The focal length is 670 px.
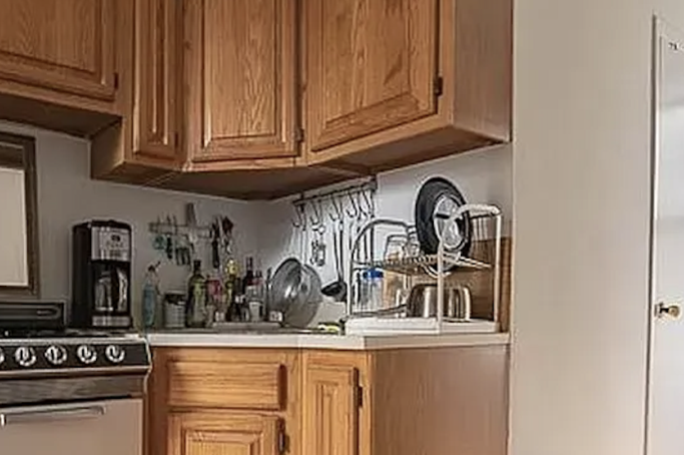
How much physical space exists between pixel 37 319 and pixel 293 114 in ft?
3.65

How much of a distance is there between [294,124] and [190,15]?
1.73 feet

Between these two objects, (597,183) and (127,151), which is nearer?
(127,151)

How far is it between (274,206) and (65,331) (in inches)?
43.9

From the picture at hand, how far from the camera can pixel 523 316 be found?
220 cm

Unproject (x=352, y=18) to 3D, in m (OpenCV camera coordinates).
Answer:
(0.00, -0.63, 2.26)

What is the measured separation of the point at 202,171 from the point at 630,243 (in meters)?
1.59

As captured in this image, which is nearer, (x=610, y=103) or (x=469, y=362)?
(x=469, y=362)

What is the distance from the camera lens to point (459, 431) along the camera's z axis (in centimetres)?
192

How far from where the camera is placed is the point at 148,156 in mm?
2221

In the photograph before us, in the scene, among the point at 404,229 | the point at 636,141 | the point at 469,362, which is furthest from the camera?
the point at 636,141

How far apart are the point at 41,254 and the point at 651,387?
236cm

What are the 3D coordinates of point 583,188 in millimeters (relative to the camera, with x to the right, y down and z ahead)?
(765, -104, 2524)

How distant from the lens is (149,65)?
88.5 inches

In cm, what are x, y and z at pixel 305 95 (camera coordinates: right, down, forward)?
(-15, -43, 238)

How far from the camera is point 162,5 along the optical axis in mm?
2310

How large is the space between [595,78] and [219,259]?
1.46m

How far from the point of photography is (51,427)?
154 cm

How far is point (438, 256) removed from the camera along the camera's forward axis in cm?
202

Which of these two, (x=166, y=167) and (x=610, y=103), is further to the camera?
(x=610, y=103)

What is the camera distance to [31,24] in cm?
192

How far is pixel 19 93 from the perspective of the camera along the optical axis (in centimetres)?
189

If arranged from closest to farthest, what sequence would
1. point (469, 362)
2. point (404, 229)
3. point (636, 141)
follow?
point (469, 362)
point (404, 229)
point (636, 141)
